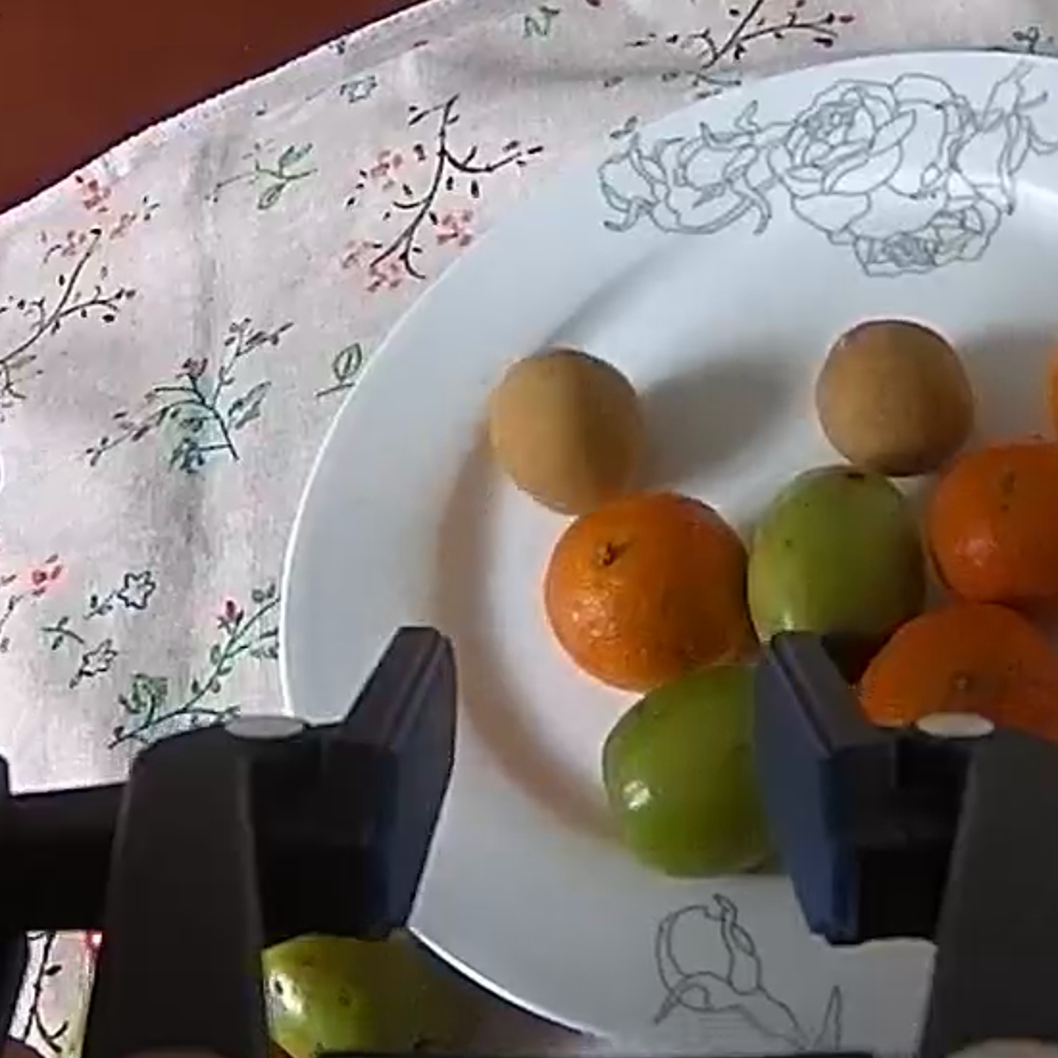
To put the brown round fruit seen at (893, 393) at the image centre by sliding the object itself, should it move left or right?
left
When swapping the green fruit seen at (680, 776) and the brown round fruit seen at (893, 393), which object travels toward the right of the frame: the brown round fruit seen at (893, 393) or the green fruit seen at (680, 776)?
the green fruit
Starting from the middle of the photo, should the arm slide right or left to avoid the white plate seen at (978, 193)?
left
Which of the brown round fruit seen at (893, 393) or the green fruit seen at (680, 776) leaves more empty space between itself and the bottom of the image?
the brown round fruit
